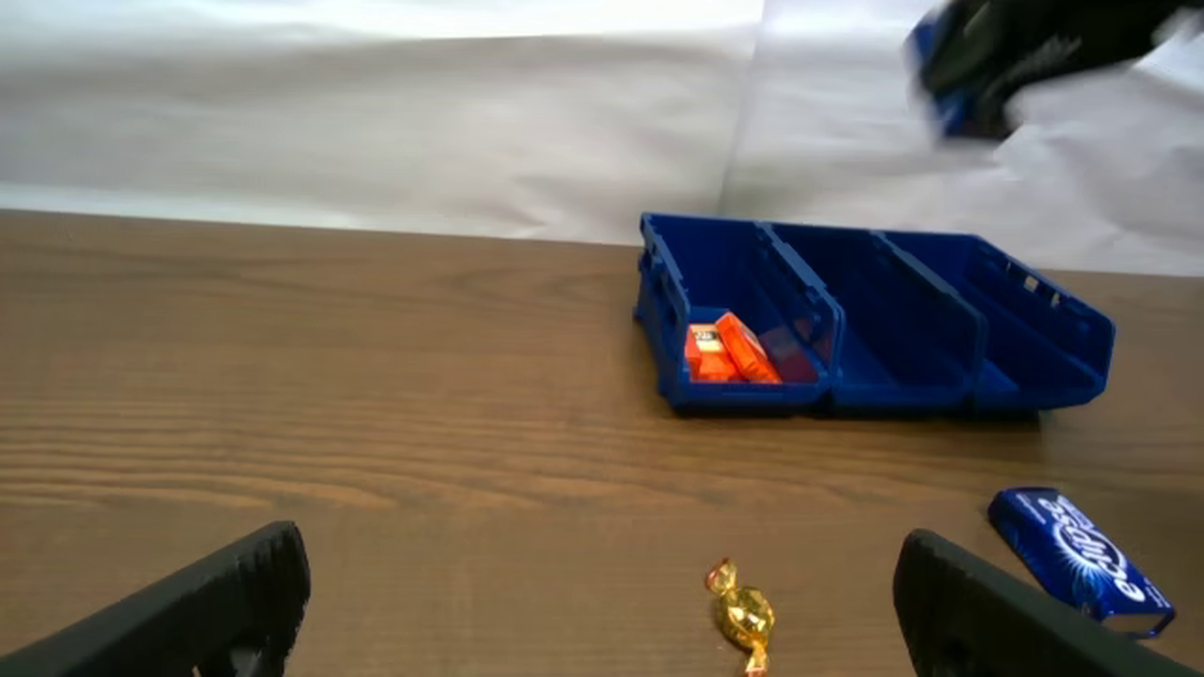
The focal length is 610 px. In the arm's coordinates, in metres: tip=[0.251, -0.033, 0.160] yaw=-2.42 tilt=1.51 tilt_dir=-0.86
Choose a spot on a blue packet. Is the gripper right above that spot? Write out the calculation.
Blue packet: pixel (1073, 546)
Spot straight below the gripper: below the image
Error right in the image ~ 0.250 m
Error up in the image ~ 0.158 m
Image right, in the arm's axes = (cos(yaw), sin(yaw)) = (cos(-2.42), sin(-2.42)) = (-0.751, -0.661)
Image up, in the arm's axes = (-sin(yaw), cos(yaw)) = (0.661, -0.751)
Move = error right * image right + error up * image up = 0.250 * (-0.751, -0.661) + 0.158 * (0.661, -0.751) = (-0.083, -0.284) m
Goal = tip + move = (0.251, -0.033) + (-0.083, -0.284) = (0.168, -0.317) m
Length of the move = sqrt((-0.083)**2 + (-0.284)**2) = 0.296 m
Lined up (within 0.02 m)? 0.296 >= 0.02, so no
